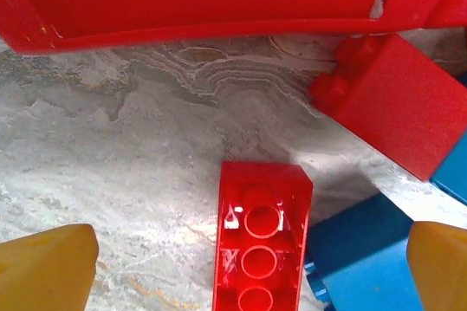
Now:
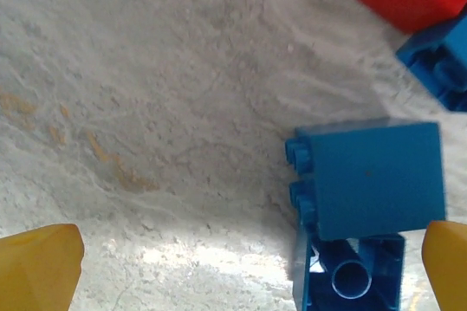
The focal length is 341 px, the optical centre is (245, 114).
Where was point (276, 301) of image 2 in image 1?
out of view
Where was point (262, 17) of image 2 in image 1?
[260, 147]
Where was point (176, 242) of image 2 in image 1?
out of view
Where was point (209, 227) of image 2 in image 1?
out of view
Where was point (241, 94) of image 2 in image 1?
hidden
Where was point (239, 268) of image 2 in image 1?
out of view
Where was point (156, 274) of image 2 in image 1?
out of view
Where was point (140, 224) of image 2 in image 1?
out of view
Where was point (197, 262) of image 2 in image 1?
out of view
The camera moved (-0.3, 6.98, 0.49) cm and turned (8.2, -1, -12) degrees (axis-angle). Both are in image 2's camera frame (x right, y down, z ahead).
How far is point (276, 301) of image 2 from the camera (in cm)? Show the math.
Same point in image 1: out of view, so can't triangulate
Depth ≈ 13.2 cm
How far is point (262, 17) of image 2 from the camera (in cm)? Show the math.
Same point in image 1: (260, 147)
Lens distortion: small
Corrected for the turn = (260, 147) rotated by (-8.2, 1, 12) degrees = (254, 200)
Shift in y = 200 - 17 = 183 px
Pixels from centre = 200 - 114 = 86 px
Depth = (focal length * move down - pixels from centre * move ahead) / shift = (341 * 6.98 - 86 * 0.49) / 183 = (2380.18 - 42.14) / 183 = 2338.04 / 183 = 12.8 cm
